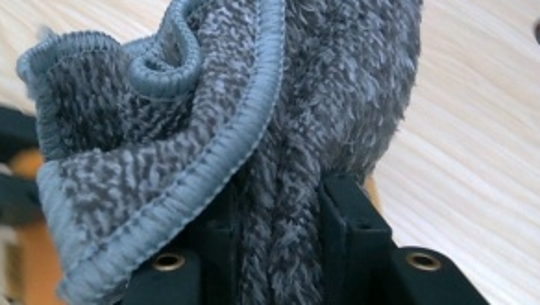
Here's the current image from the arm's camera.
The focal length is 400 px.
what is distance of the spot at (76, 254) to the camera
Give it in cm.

The camera is 6.8 cm from the spot at (76, 254).

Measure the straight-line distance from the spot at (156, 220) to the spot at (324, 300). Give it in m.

0.038 m or so.

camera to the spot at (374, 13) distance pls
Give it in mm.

It's 101 mm away.

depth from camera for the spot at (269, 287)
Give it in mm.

Somewhere near 83 mm.

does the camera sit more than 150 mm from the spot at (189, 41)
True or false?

False.

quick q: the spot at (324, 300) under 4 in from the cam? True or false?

True.

